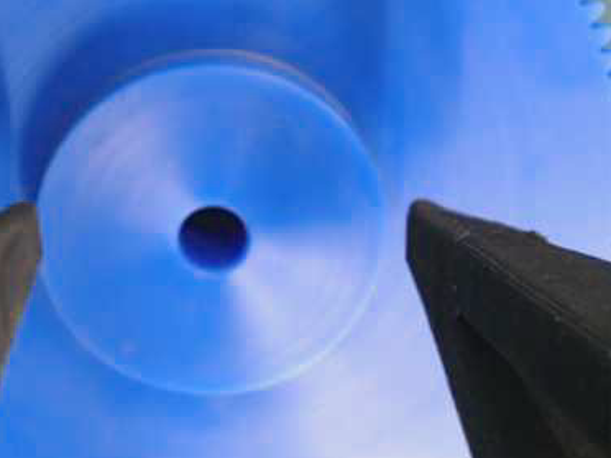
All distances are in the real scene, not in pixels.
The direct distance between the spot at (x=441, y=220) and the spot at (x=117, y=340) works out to 7.5 cm.
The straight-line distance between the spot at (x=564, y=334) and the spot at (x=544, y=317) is 0.5 cm.
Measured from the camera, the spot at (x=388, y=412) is 21.5 cm away.
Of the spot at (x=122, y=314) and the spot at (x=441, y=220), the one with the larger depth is the spot at (x=122, y=314).
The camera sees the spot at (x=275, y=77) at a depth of 18.5 cm.
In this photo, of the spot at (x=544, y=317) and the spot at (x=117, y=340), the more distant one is the spot at (x=117, y=340).
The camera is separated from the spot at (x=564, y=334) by 10.9 cm.
